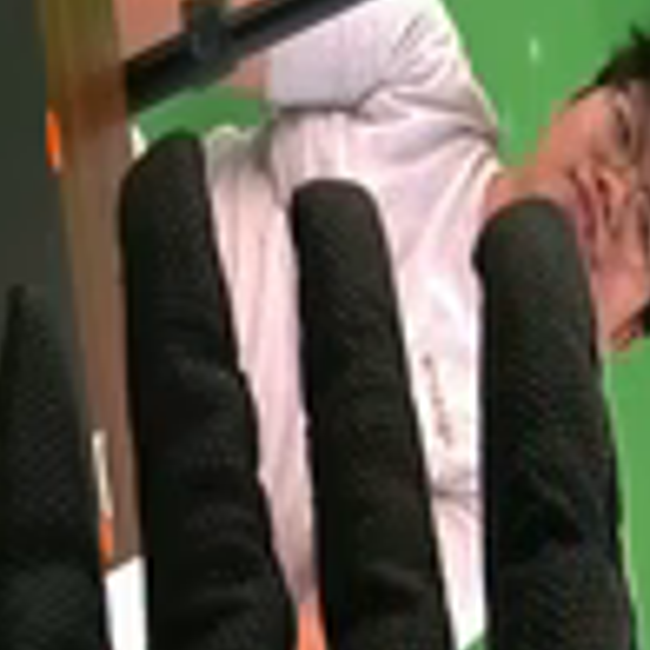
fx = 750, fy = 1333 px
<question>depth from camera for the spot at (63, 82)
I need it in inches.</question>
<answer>~15.5 inches</answer>
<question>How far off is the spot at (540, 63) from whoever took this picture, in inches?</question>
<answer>~59.5 inches</answer>
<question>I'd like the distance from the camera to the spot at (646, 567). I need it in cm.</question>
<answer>~139.8 centimeters</answer>
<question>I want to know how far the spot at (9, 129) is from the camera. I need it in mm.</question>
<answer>~325 millimeters</answer>
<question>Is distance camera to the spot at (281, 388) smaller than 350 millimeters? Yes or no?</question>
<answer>no</answer>
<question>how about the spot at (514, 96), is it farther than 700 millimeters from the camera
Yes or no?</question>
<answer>yes</answer>
